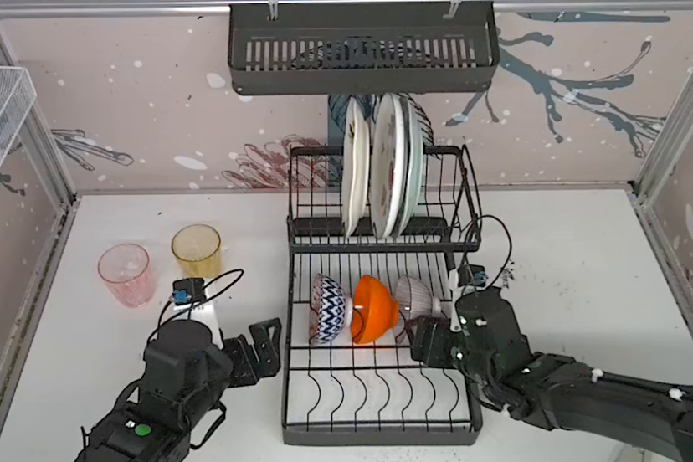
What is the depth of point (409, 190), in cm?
76.4
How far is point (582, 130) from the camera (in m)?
1.17
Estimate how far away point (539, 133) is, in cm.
118.1
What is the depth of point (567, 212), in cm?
119.9
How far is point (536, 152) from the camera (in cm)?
122.1
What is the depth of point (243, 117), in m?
1.14
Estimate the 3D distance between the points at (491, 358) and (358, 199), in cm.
25.3
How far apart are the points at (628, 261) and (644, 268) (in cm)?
3.4
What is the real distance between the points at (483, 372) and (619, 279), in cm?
49.6
